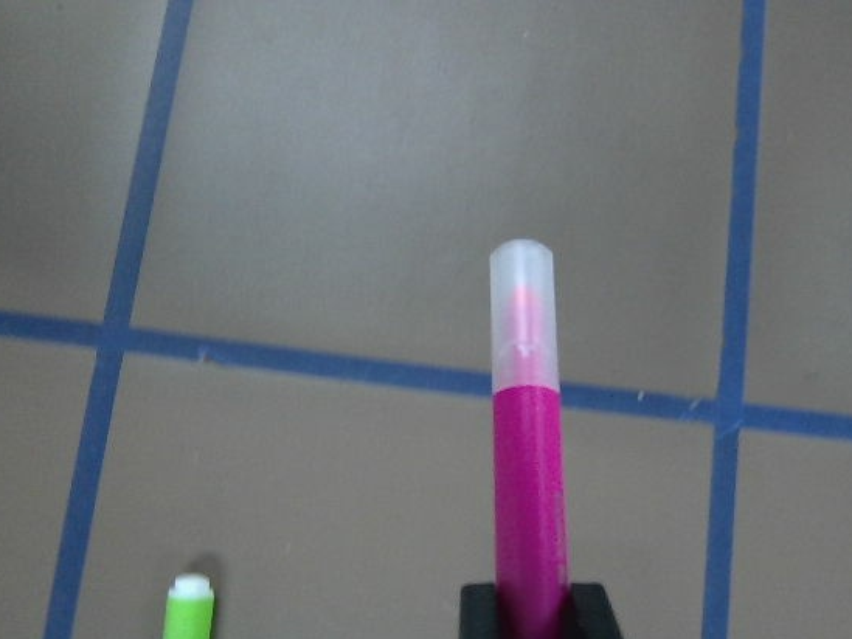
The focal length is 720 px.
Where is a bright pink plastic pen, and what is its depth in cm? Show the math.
Position in the image: (529, 507)
Edge pixels: (495, 494), (561, 491)
Size in the image = √((561 - 495)² + (494 - 491)²) = 66 px
Actual size ≈ 1.5 cm
Distance = focal length · actual size / size in the image = 720 · 1.5 / 66 = 16.4 cm
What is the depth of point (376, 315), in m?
0.282
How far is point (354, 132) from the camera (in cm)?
29.3
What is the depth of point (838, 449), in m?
0.279
